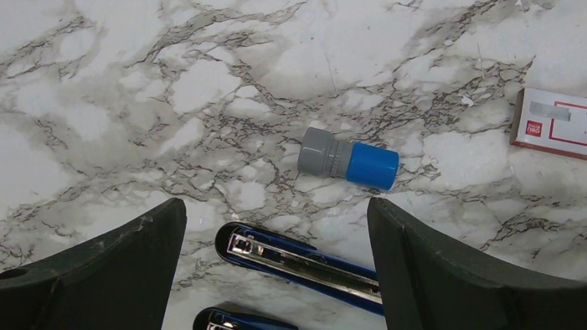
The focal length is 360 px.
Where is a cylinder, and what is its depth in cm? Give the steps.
Pixel: (362, 163)
Endpoints: (301, 148), (396, 172)
Apparent size = √((396 - 301)² + (172 - 148)²) = 98 px
True size ≈ 6.4 cm
Depth = focal length · true size / apparent size = 360 · 6.4 / 98 = 23.5 cm
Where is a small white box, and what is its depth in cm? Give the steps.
Pixel: (567, 126)
Endpoints: (567, 155), (578, 97)
Apparent size = √((578 - 567)² + (155 - 97)²) = 59 px
True size ≈ 4.0 cm
Depth = focal length · true size / apparent size = 360 · 4.0 / 59 = 24.4 cm
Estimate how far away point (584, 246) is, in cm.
23.5
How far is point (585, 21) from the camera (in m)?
0.258
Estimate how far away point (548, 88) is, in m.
0.254
